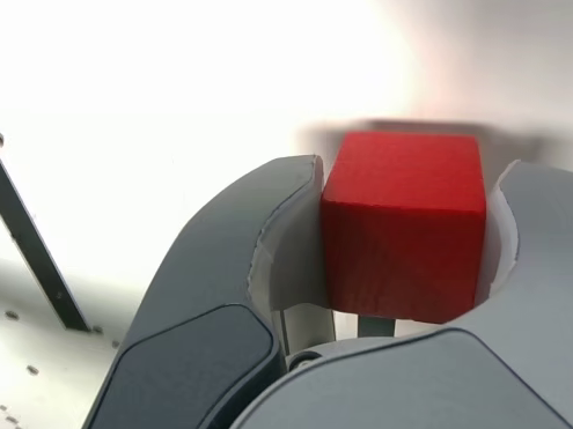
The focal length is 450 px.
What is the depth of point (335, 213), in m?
0.109
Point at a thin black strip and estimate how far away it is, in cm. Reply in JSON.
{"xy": [20, 229], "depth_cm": 23.9}
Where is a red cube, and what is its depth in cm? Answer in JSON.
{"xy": [405, 220], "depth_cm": 10.5}
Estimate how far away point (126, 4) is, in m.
0.153
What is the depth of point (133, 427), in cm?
6.0
